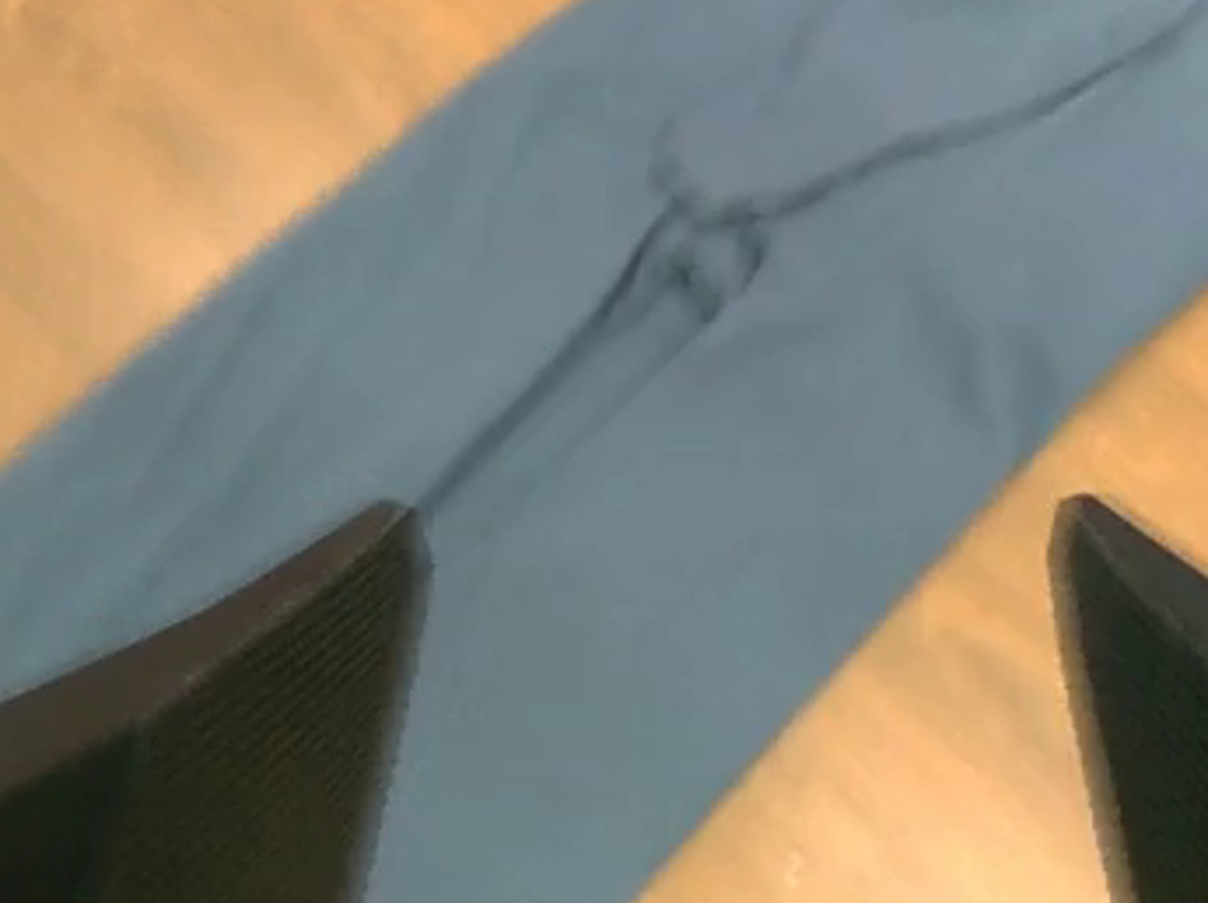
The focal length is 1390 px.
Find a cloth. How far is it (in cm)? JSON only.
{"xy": [723, 295], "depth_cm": 49.1}
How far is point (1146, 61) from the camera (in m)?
0.531
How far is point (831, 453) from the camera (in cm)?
47.6
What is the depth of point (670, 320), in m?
0.488
